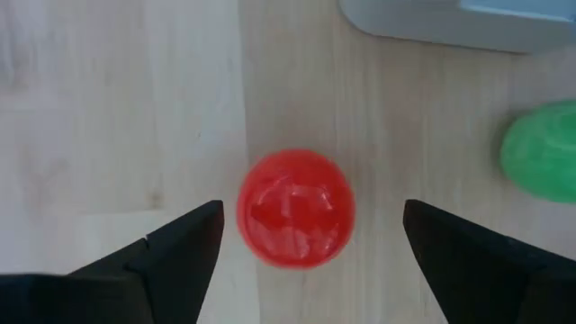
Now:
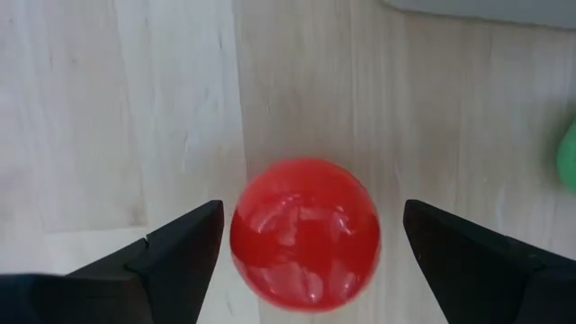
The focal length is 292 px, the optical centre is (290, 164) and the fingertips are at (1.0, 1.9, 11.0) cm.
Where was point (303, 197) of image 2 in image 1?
[294, 178]
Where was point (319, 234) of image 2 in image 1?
[305, 206]
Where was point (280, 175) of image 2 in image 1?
[275, 161]
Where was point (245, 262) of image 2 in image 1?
[247, 229]
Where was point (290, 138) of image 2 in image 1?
[285, 137]
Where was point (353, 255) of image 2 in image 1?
[332, 224]
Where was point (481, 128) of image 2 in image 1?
[438, 131]
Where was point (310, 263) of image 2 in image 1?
[297, 229]
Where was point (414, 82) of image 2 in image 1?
[384, 93]
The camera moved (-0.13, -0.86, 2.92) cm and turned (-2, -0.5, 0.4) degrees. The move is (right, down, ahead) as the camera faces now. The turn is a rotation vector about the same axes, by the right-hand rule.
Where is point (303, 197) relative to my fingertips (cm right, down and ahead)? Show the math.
In image 1: (294, 178)
Lens distortion: small
Corrected for the turn = (294, 178) rotated by (2, 0.5, -0.4) degrees = (297, 168)
Parallax in y = 168 − 197 = -29 px
Pixels from centre = 168 − 164 = 4 px
Depth = (focal length × move down − pixels from centre × move ahead) / parallax = (292 × (-0.86) − 4 × 2.92) / (-29) = (-251.12 − 11.68) / (-29) = -262.8 / (-29) = 9.1 cm
Right of the camera = (x − centre x) × depth / focal length = (303 − 290) × 9.1 / 292 = 0.4 cm
Down from the camera = (y − centre y) × depth / focal length = (197 − 164) × 9.1 / 292 = 1.0 cm
From the fingertips = (right, down, depth) − fingertips = (0.4, 1.0, 9.1) − (1.0, 1.9, 11.0) = (-0.6, -0.9, -1.9) cm
If I closed now, would that point be between the fingertips? maybe
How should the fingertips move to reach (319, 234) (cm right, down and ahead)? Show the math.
In image 1: (305, 206)
Lens distortion: small
Corrected for the turn = (305, 206) rotated by (2, 0.5, -0.4) degrees = (308, 196)
Parallax in y = 196 − 234 = -38 px
Pixels from centre = 196 − 164 = 32 px
Depth = (focal length × move down − pixels from centre × move ahead) / parallax = (292 × (-0.86) − 32 × 2.92) / (-38) = (-251.12 − 93.44) / (-38) = -344.56 / (-38) = 9.1 cm
Right of the camera = (x − centre x) × depth / focal length = (319 − 290) × 9.1 / 292 = 0.9 cm
Down from the camera = (y − centre y) × depth / focal length = (234 − 164) × 9.1 / 292 = 2.2 cm
From the fingertips = (right, down, depth) − fingertips = (0.9, 2.2, 9.1) − (1.0, 1.9, 11.0) = (-0.1, 0.3, -1.9) cm
If I closed now, would that point be between the fingertips? yes
